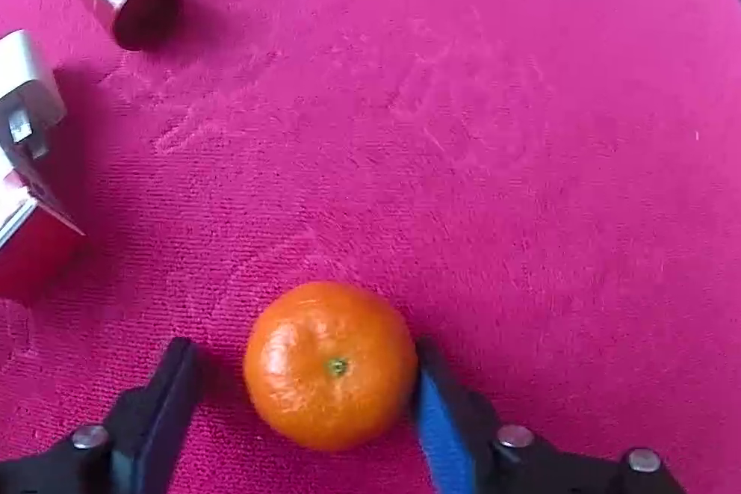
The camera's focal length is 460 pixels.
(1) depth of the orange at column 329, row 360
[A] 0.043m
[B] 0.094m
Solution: B
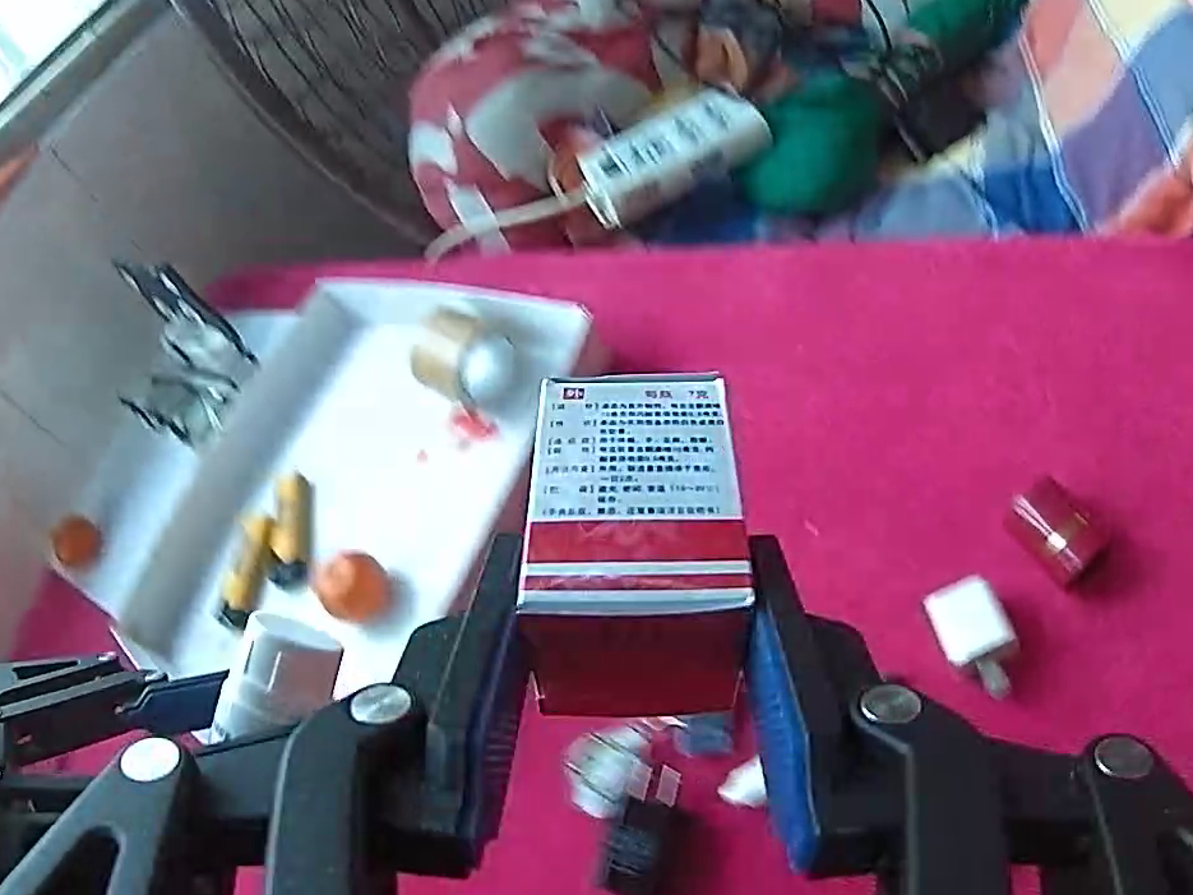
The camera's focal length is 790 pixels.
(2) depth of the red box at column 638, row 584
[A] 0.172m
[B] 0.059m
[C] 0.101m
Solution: C
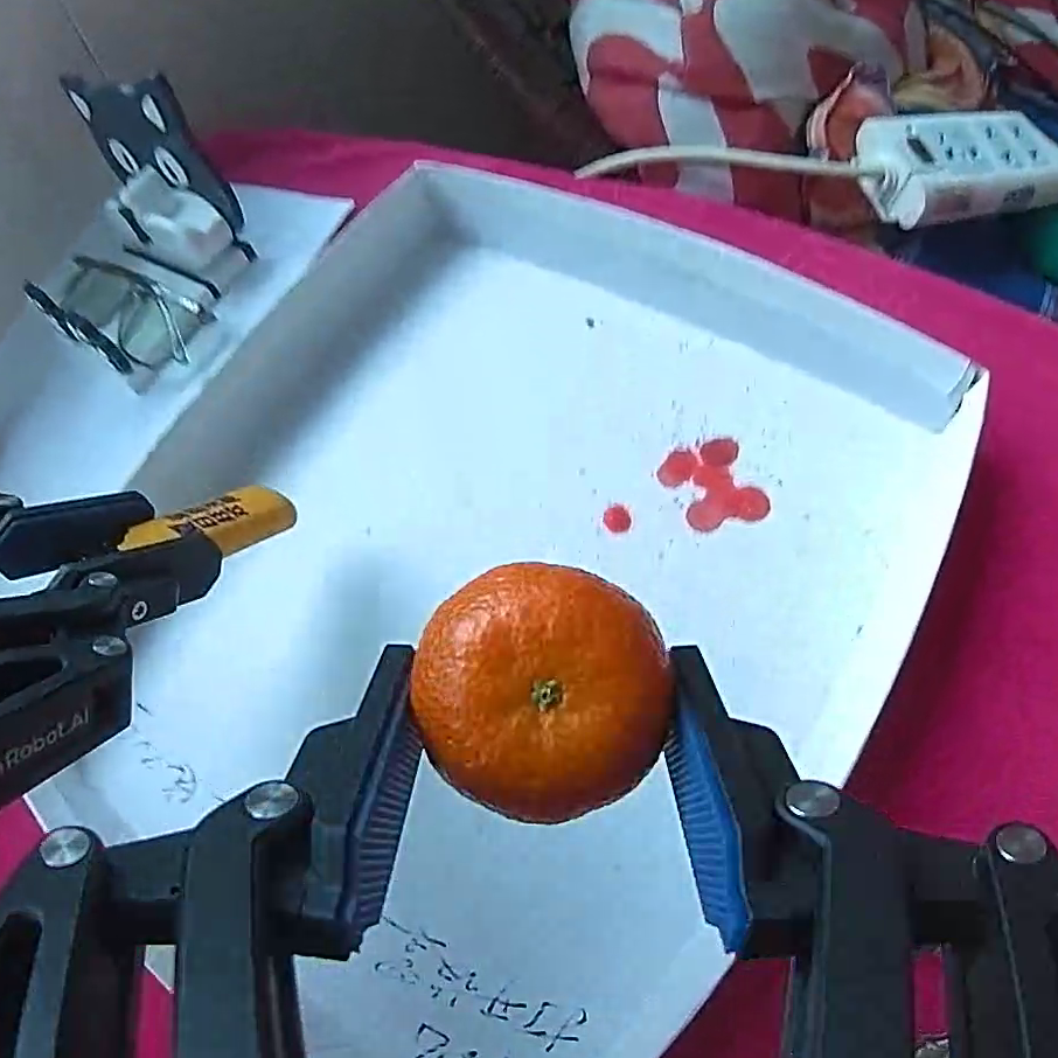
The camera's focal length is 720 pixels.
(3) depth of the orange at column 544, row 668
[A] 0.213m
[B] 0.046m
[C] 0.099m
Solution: C
